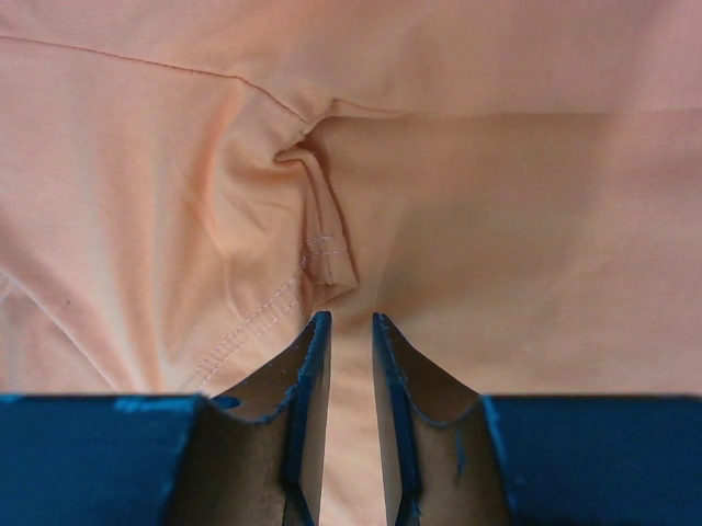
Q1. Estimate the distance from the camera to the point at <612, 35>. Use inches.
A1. Around 4.0 in.

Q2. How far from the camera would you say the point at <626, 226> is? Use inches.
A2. Around 4.6 in.

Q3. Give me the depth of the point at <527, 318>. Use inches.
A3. Around 5.4 in.

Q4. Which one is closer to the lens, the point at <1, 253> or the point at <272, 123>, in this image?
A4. The point at <272, 123>.

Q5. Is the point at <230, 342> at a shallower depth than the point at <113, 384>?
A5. Yes.

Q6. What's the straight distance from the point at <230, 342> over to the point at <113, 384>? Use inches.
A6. Around 3.4 in.

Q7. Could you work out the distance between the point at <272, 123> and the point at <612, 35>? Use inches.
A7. Around 3.6 in.

